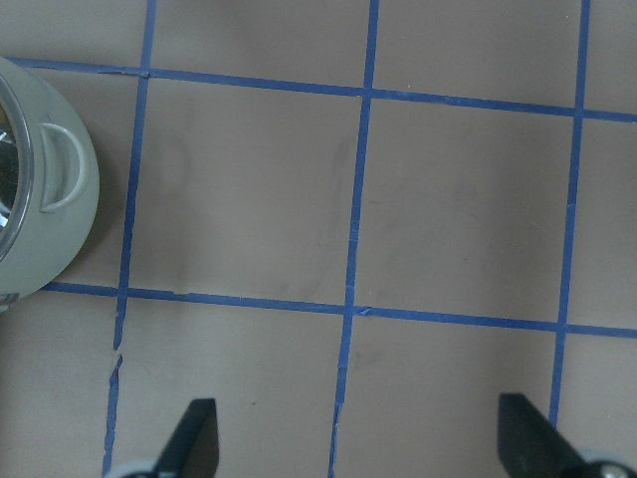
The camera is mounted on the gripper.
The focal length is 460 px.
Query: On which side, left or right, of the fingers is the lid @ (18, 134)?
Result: The lid @ (18, 134)? left.
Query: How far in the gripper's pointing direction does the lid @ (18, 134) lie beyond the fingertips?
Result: It's 22.1 cm.
